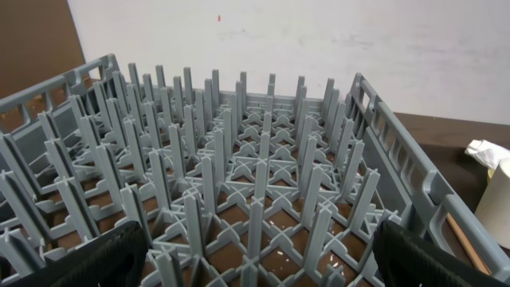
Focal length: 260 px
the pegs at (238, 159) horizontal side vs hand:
left
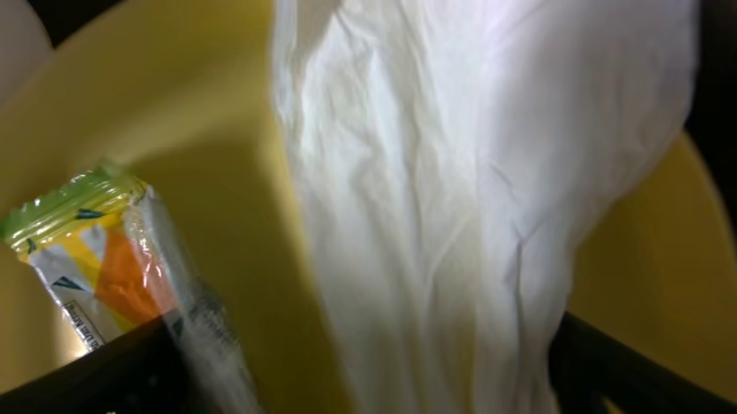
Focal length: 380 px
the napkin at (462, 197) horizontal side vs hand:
right
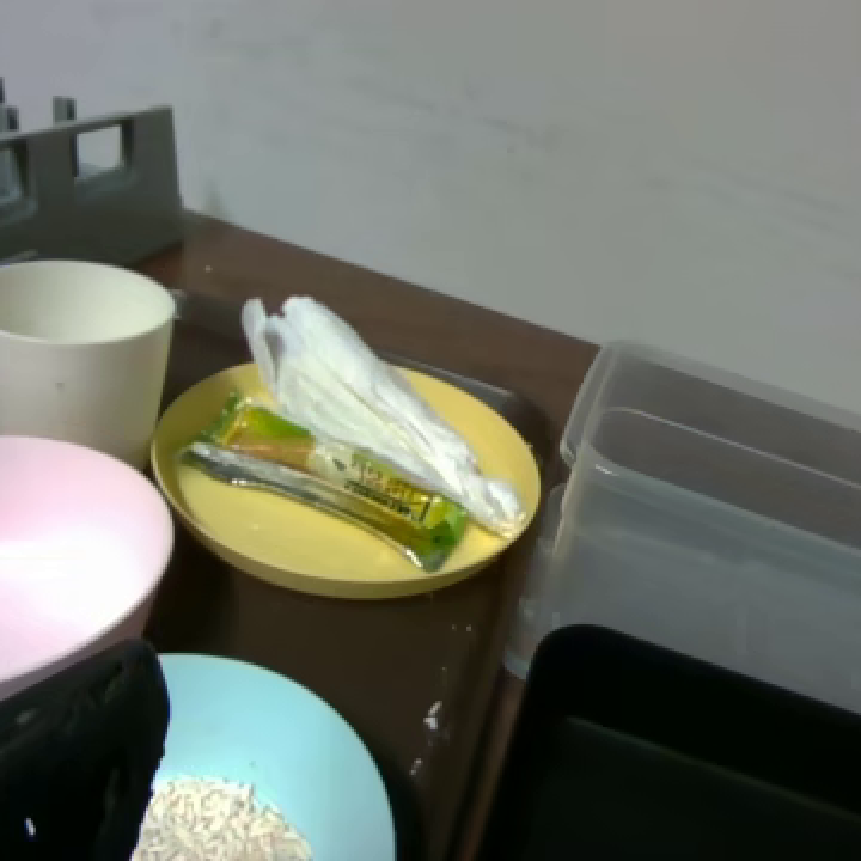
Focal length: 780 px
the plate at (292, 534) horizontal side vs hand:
left
